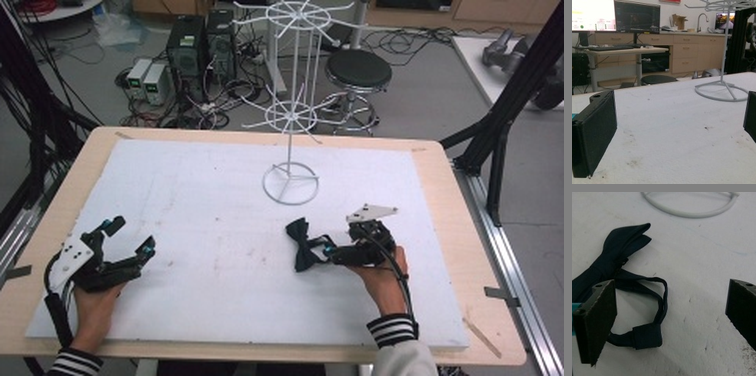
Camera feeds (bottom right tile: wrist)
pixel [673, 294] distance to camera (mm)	157
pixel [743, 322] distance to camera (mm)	90
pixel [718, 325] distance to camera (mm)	146
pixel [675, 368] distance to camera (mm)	127
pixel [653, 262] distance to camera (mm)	173
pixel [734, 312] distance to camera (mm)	97
